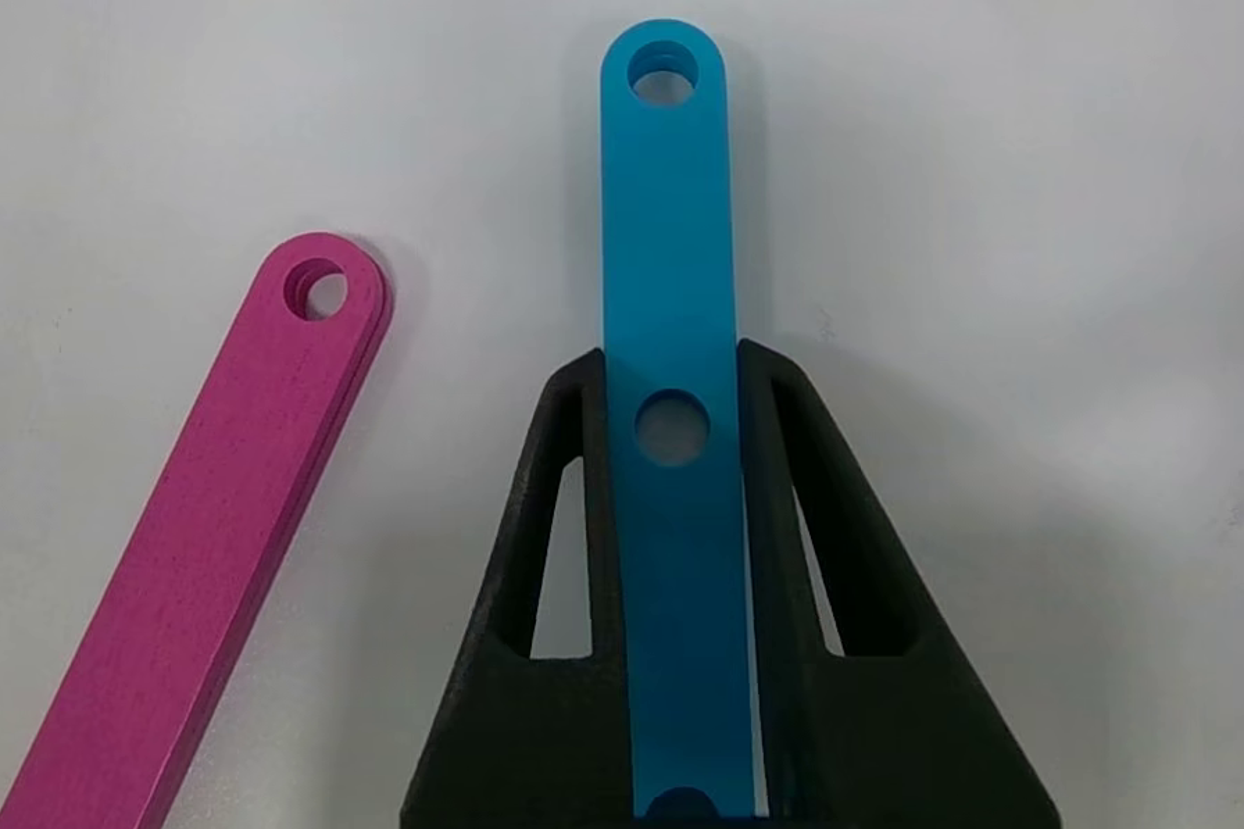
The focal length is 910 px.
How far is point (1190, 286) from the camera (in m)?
0.127
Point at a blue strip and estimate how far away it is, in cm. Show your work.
Pixel: (672, 365)
Opposite edges: (654, 21), (695, 787)
Size in the image = √((695 − 654)² + (787 − 21)²) = 767 px
Real size ≈ 10.4 cm
Depth = focal length × real size / size in the image = 910 × 10.4 / 767 = 12.3 cm
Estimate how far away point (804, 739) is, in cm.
7.8
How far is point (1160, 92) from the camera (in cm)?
13.1
